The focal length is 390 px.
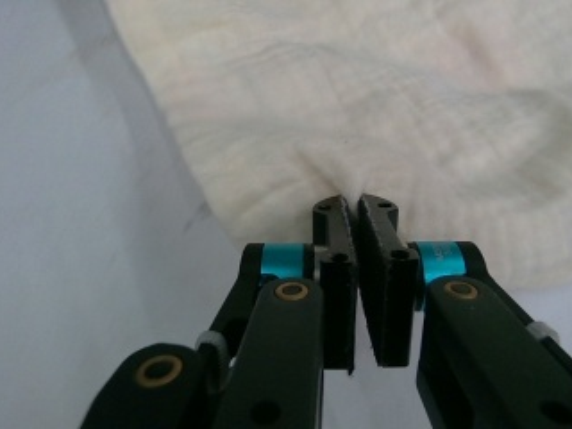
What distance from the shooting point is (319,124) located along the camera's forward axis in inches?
5.74

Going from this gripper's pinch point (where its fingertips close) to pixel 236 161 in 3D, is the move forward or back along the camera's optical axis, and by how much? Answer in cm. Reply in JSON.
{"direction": "forward", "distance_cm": 1.9}

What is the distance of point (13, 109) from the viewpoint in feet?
0.560

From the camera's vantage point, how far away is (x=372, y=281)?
0.087m

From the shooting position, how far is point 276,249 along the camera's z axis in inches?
3.48

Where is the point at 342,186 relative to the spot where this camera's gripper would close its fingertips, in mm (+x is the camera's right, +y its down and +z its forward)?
(3, -16, 16)

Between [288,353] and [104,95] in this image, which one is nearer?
[288,353]

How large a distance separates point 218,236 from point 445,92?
0.110 meters

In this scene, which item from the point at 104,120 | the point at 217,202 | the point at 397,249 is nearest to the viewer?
the point at 397,249

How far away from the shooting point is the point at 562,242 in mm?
134

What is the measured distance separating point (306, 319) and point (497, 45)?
162 millimetres

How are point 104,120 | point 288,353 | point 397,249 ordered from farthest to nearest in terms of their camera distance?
1. point 104,120
2. point 397,249
3. point 288,353

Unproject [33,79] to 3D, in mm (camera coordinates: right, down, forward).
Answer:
(-109, -59, 175)

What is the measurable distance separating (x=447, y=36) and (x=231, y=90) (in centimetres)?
9.9

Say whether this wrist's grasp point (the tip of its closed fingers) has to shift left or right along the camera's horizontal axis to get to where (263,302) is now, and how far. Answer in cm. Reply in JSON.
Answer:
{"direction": "left", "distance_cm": 2.0}

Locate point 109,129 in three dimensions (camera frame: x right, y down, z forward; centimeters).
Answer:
(-7.2, -3.5, 16.4)

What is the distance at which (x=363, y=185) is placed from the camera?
13.0 cm

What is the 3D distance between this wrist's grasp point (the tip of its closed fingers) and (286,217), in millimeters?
20

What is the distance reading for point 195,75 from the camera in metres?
0.154

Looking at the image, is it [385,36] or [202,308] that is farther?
[385,36]

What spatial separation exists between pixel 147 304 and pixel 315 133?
0.086m

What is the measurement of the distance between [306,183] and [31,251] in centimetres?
10.7

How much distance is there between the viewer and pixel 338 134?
0.466 ft

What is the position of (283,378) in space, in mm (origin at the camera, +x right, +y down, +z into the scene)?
(0, 21, 51)

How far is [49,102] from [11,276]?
0.241 feet

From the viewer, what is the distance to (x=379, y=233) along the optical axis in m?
0.087
